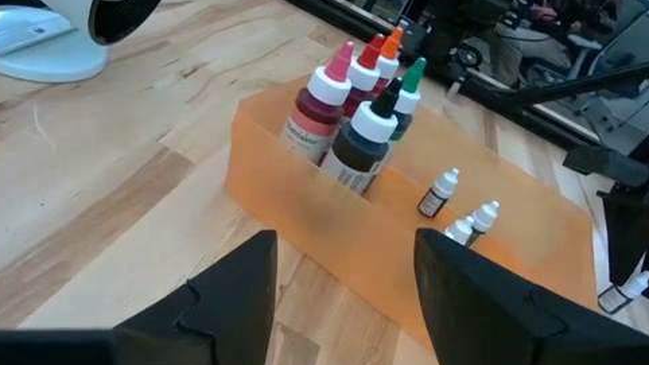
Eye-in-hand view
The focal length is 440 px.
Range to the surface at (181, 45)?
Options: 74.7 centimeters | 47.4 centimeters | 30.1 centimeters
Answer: 47.4 centimeters
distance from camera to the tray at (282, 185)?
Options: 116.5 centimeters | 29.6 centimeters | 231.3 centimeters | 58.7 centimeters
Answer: 29.6 centimeters
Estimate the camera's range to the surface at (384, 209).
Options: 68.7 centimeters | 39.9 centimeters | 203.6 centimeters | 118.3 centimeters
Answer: 39.9 centimeters
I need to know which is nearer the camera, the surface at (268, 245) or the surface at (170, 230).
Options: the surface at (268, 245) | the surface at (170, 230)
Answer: the surface at (268, 245)
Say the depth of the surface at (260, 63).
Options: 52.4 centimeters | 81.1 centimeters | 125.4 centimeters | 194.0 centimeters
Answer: 52.4 centimeters
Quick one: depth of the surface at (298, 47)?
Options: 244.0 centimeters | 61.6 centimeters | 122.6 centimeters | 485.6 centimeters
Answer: 61.6 centimeters
